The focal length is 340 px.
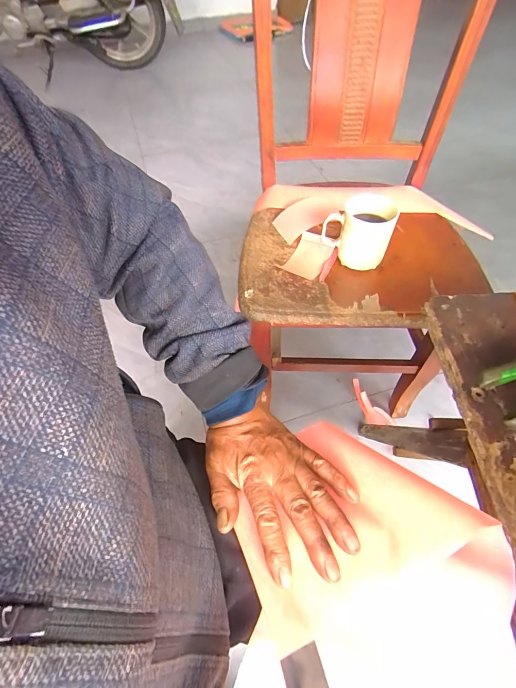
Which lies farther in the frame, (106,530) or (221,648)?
(221,648)

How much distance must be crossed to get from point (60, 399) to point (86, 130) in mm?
239

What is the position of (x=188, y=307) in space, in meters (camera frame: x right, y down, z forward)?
(-0.070, -0.037, 0.336)

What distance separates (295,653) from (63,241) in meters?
0.322

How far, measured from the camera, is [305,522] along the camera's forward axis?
0.297 m

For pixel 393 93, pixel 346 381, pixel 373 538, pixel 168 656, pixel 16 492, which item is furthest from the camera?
pixel 346 381

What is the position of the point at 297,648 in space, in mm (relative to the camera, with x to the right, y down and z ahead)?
(30, 229, 253)

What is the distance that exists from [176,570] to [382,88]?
83.9 cm

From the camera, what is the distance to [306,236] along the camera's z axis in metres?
0.637

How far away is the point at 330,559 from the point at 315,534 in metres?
0.021

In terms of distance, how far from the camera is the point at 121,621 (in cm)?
14.6

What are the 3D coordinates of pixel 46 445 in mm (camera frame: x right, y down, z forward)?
(-89, 42, 141)

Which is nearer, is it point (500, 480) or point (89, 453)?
point (89, 453)

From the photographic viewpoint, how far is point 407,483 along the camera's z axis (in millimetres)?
313

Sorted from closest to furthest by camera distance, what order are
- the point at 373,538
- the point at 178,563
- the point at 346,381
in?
the point at 178,563, the point at 373,538, the point at 346,381

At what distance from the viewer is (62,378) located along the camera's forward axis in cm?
14.6

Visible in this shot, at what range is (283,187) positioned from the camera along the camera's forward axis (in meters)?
0.760

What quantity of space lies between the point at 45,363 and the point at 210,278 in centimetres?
24.5

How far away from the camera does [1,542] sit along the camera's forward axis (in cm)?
12.4

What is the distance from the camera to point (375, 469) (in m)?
0.332

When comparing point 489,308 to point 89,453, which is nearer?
point 89,453

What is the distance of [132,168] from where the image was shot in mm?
318

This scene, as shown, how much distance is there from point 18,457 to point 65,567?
0.049 metres
